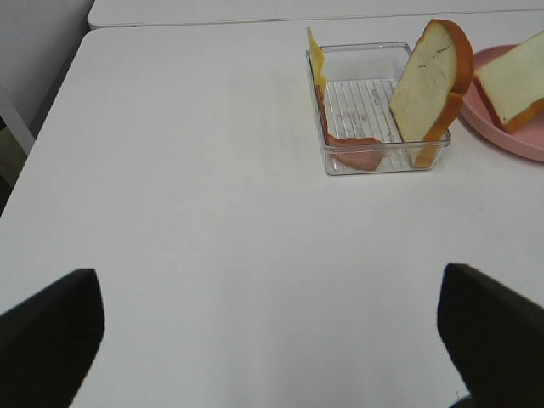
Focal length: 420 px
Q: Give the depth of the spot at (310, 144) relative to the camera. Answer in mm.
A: 509 millimeters
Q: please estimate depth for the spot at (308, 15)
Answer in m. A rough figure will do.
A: 0.70 meters
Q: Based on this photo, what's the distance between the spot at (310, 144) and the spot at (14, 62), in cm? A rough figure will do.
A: 40 centimeters
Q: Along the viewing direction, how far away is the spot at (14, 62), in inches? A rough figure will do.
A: 22 inches
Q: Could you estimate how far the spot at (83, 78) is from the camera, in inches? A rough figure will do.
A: 24 inches
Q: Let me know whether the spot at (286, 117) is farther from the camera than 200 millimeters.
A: yes
